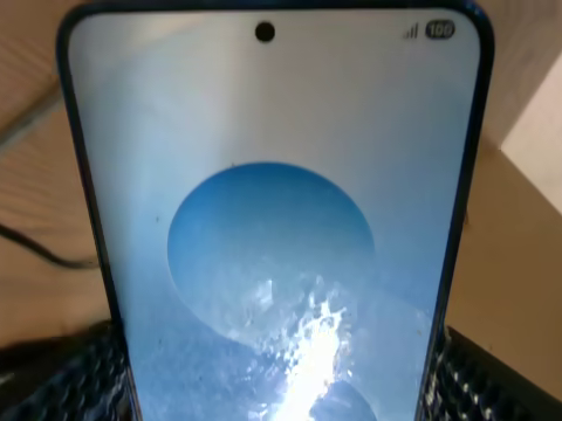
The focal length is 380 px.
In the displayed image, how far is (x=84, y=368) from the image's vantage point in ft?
0.27

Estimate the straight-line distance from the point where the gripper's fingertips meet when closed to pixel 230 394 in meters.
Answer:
0.02

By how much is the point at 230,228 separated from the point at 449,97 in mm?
51

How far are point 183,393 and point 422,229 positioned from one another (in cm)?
7.2

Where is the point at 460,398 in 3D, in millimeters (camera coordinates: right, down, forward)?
(40, 42, 84)

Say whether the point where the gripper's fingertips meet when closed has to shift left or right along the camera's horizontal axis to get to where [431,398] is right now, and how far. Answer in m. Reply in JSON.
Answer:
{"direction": "right", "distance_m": 0.038}

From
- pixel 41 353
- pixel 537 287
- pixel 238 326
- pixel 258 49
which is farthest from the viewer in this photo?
pixel 537 287

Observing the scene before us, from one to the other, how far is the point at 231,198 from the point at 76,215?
228 mm

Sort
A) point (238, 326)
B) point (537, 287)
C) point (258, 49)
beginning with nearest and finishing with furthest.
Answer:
point (258, 49) < point (238, 326) < point (537, 287)

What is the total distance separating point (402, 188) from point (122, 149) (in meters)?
0.06

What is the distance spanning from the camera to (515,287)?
0.80 metres

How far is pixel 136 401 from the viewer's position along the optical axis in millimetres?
95

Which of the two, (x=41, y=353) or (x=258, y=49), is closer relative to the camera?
(x=258, y=49)

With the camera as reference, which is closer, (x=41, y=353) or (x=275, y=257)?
(x=275, y=257)

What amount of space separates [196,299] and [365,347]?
1.67 inches

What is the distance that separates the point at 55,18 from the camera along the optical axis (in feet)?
0.49

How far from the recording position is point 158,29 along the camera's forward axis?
0.07m

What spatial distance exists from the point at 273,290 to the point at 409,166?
0.132ft

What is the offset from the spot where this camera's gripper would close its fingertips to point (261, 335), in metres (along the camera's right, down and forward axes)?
(-0.003, -0.004, -0.004)

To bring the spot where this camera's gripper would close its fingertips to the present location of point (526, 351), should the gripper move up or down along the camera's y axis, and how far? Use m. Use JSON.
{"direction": "down", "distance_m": 0.251}

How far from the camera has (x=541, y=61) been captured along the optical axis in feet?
1.66

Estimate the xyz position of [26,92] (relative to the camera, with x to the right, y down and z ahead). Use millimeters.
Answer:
(-114, -53, 169)

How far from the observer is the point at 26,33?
0.484ft

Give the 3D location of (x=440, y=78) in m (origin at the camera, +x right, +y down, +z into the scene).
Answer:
(0.030, -0.024, 0.070)

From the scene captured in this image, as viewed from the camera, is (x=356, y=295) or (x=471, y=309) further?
(x=471, y=309)

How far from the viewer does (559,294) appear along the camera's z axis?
76.7cm

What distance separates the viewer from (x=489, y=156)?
883 mm
